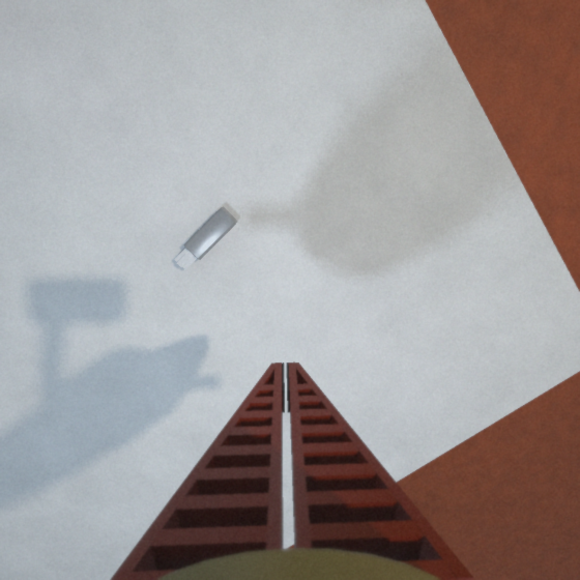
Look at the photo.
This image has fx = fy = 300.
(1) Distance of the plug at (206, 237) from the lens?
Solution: Roughly 9.0 inches.
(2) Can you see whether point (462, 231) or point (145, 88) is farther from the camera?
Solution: That's point (462, 231).
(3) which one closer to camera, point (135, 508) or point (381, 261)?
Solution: The nearer one is point (381, 261).
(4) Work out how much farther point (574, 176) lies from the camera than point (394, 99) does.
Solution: 30.2 inches farther.
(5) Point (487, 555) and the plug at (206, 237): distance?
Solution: Just about 93.5 inches.
